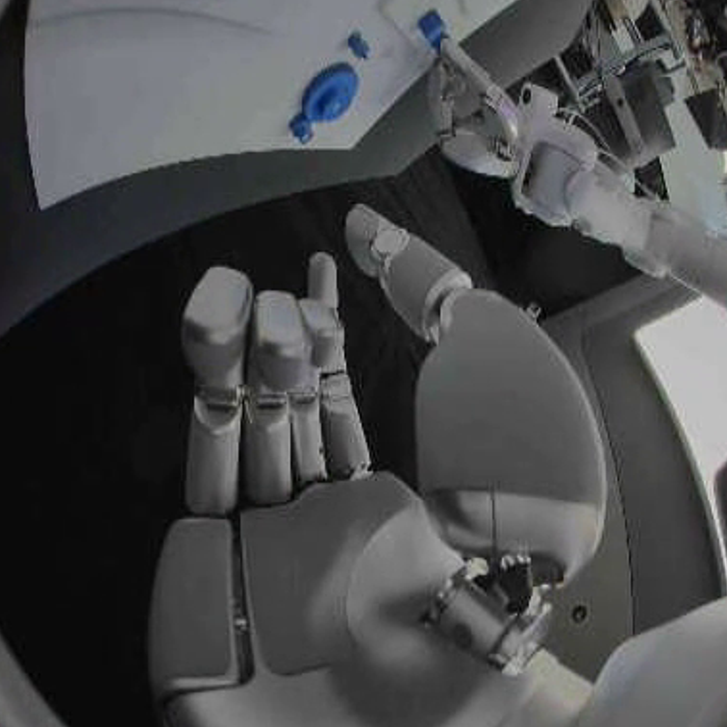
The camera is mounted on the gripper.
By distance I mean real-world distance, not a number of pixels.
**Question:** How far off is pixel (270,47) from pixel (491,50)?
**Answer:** The segment joining pixel (491,50) and pixel (270,47) has a length of 386 millimeters.

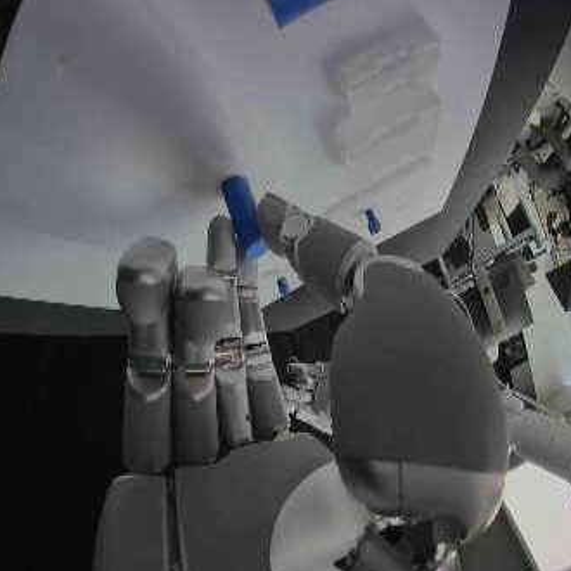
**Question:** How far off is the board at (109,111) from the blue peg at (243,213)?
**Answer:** The segment joining the blue peg at (243,213) and the board at (109,111) has a length of 77 millimeters.

